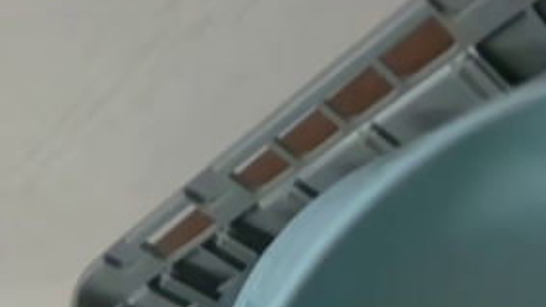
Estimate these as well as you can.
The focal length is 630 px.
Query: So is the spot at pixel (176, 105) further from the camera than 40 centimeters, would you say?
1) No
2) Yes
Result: 2
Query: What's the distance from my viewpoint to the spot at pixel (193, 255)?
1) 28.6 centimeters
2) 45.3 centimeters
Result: 2
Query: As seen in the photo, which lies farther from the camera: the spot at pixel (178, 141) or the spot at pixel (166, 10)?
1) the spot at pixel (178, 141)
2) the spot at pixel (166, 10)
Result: 1
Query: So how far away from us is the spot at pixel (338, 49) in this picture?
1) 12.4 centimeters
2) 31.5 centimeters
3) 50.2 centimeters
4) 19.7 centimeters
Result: 3
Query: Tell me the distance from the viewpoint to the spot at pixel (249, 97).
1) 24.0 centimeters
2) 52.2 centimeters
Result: 2
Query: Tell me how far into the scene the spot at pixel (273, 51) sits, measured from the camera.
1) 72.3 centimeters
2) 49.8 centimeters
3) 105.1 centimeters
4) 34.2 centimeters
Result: 2
